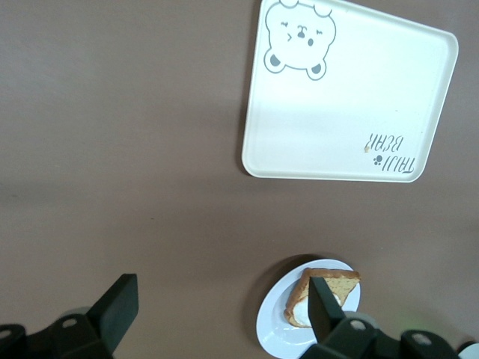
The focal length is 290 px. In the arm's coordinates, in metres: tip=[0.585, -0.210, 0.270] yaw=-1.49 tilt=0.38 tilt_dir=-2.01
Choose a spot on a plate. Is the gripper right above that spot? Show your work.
Plate: at (278, 329)
Spot straight below the gripper: (171, 178)
Offset right in the picture ≈ 0.170 m
Offset up in the picture ≈ -0.309 m
Picture right, in the arm's axes = (cos(yaw), sin(yaw)) = (cos(-1.49), sin(-1.49)) = (0.081, -0.997)
Picture up, in the arm's axes = (-sin(yaw), cos(yaw)) = (0.997, 0.081)
Move = offset right × picture right + offset up × picture up = 0.170 × (0.081, -0.997) + (-0.309) × (0.997, 0.081) = (-0.294, -0.195) m
New position = tip + move = (0.585, -0.210) + (-0.294, -0.195) = (0.291, -0.405) m
Distance to move = √((-0.294)² + (-0.195)²) = 0.353 m
Lined up (within 0.02 m)? 0.353 ≥ 0.02, so no
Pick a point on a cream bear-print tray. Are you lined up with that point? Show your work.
Cream bear-print tray: at (352, 90)
Spot straight below the gripper: (171, 178)
Offset right in the picture ≈ 0.296 m
Offset up in the picture ≈ 0.120 m
Picture right, in the arm's axes = (cos(yaw), sin(yaw)) = (cos(-1.49), sin(-1.49)) = (0.081, -0.997)
Picture up, in the arm's axes = (-sin(yaw), cos(yaw)) = (0.997, 0.081)
Move = offset right × picture right + offset up × picture up = 0.296 × (0.081, -0.997) + 0.120 × (0.997, 0.081) = (0.144, -0.285) m
New position = tip + move = (0.585, -0.210) + (0.144, -0.285) = (0.729, -0.495) m
Distance to move = √(0.144² + (-0.285)²) = 0.319 m
Lined up (within 0.02 m)? 0.319 ≥ 0.02, so no
